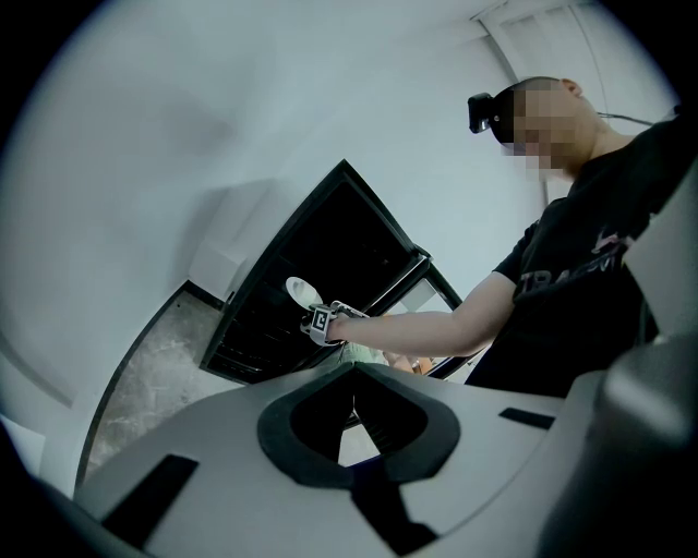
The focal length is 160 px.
How far is the plate seen at 303,291 to the spot at 244,173? No need to be exact.

Approximately 597 millimeters

Estimate the camera's range to the spot at 414,150. No need to be exact.

Approximately 721 millimeters

Report the depth value at the spot at 254,140. No need to be exact.

Approximately 494 millimeters

Where along the depth axis is the spot at 244,173, counting from the camera? No need to be exact.

Approximately 576 millimeters

